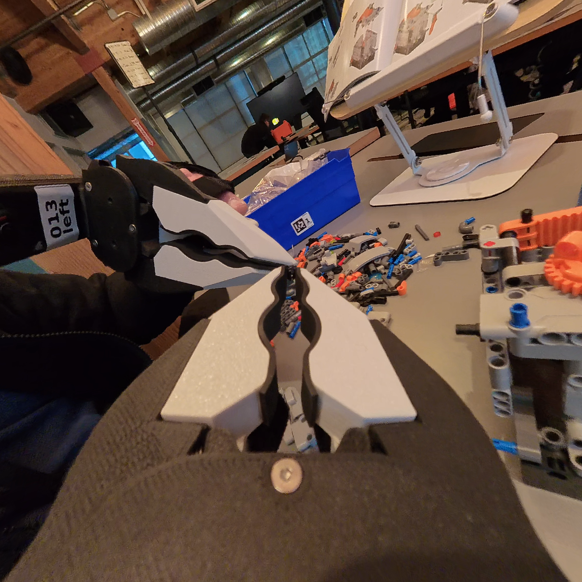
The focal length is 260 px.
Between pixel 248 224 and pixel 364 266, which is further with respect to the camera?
pixel 364 266

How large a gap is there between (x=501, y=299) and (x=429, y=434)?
8.0 cm

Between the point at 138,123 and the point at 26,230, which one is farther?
the point at 138,123

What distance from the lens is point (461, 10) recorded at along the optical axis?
0.944 ft

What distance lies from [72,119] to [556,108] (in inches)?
260.74

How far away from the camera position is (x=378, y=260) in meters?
0.336

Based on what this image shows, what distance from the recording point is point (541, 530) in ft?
0.391

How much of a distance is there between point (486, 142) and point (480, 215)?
24.1 centimetres

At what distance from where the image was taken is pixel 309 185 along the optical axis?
487 millimetres

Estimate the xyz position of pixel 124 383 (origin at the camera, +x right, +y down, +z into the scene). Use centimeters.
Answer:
(-20.3, 11.4, 32.1)

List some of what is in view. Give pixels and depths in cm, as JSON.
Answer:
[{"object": "open instruction booklet", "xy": [418, 31], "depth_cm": 32.6}, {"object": "blue bin", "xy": [309, 197], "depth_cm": 49.8}, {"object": "model", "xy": [537, 320], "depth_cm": 9.5}, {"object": "white stand", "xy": [469, 170], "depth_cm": 39.9}]

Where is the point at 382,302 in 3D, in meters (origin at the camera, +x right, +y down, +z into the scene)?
(0.098, 0.012, 0.281)

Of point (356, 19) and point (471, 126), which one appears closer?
point (356, 19)

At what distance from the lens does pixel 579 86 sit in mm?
1843

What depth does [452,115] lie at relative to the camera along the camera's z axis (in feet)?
7.604

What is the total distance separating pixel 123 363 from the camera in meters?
0.312

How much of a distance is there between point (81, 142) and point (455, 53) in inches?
261.15

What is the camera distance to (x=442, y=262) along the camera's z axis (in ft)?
0.937
